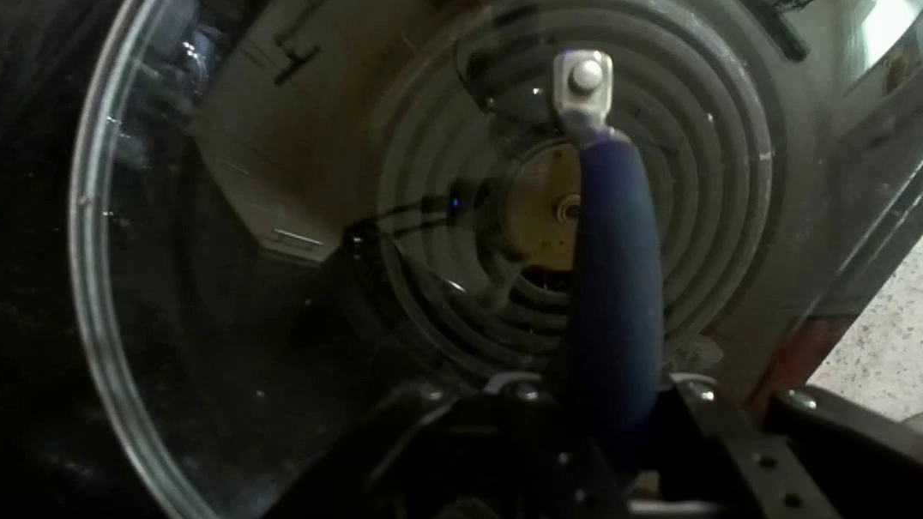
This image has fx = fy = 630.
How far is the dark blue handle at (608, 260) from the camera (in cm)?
11.7
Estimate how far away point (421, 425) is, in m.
0.113
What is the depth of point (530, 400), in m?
0.124
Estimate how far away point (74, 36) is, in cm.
25.0
